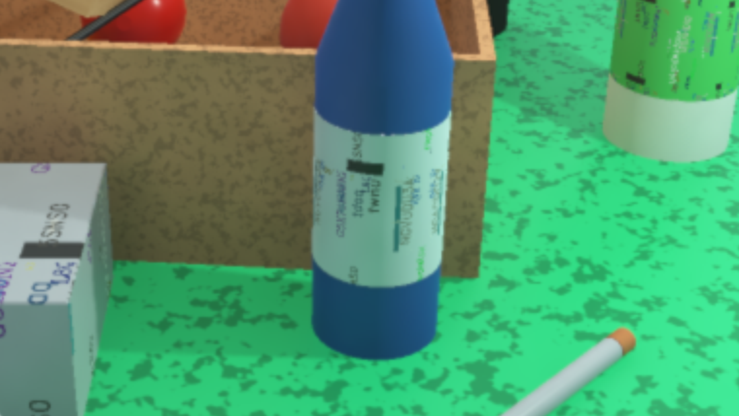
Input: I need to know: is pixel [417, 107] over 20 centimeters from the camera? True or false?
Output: true
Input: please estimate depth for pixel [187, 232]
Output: 64.2 centimeters
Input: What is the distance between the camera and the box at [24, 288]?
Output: 50.3 centimeters
